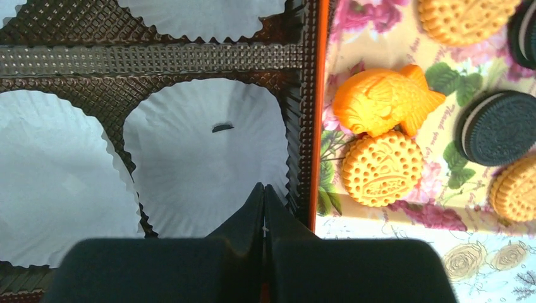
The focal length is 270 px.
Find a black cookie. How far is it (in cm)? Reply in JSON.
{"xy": [495, 129], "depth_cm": 15.5}
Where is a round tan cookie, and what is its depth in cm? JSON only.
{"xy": [382, 162], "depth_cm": 15.6}
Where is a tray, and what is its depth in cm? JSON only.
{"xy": [83, 53], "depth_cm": 10.0}
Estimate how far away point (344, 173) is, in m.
0.160
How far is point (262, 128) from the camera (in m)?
0.140
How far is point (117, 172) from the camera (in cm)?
14.2
